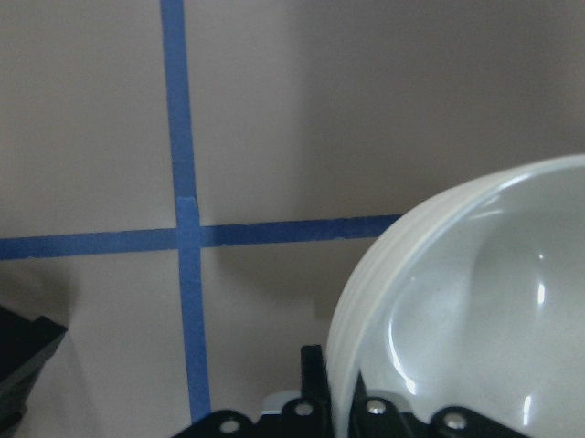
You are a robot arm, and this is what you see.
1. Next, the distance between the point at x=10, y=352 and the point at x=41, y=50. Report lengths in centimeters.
12.9 cm
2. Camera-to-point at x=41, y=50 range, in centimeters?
18.2 cm
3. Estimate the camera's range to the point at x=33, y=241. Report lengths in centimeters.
19.2 cm
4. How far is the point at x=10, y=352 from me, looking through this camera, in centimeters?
17.5 cm
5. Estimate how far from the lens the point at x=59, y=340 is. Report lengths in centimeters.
19.8 cm
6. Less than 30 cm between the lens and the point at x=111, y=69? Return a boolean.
true
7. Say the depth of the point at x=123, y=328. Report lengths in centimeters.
20.0 cm
